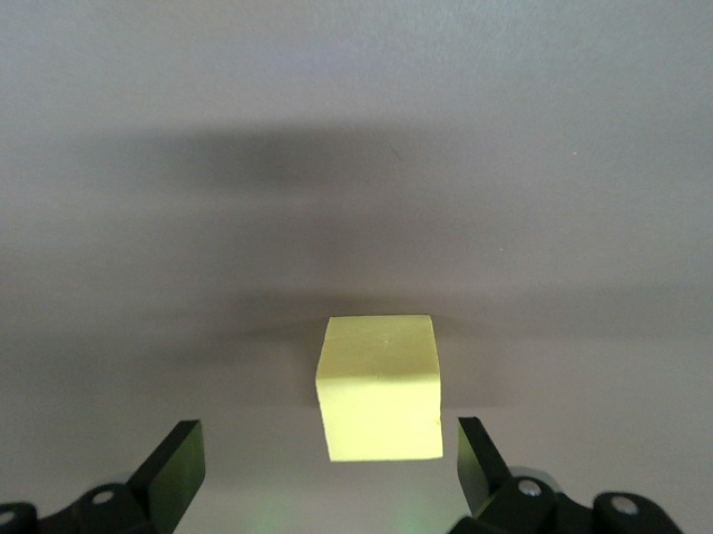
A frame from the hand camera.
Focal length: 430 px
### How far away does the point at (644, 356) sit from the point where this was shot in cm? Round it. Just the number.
26

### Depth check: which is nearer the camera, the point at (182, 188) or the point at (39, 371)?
point at (182, 188)

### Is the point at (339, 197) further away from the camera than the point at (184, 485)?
yes

